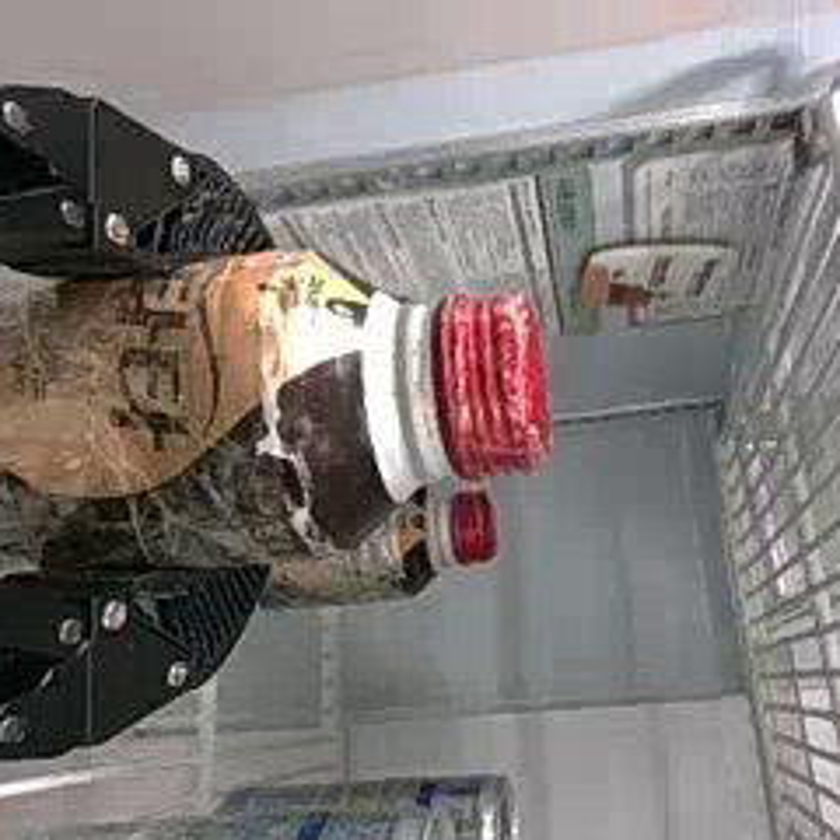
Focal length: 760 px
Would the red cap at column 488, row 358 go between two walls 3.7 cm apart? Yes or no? yes
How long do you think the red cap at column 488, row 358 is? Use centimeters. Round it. roughly 3 cm
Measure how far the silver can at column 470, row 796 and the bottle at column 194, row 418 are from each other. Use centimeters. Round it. roughly 26 cm
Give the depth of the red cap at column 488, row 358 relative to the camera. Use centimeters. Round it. roughly 13 cm
